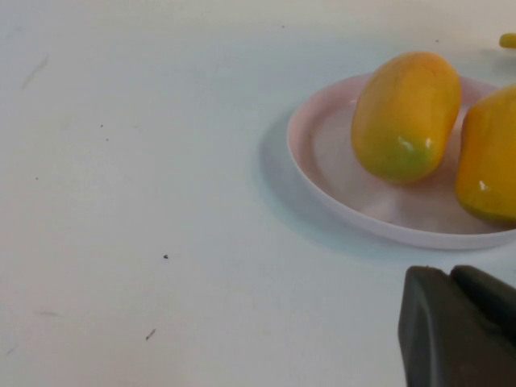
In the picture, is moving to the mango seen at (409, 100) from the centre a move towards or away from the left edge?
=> away from
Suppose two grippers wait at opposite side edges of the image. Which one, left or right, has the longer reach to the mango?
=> left
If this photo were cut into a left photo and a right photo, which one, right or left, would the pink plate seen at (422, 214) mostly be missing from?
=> left
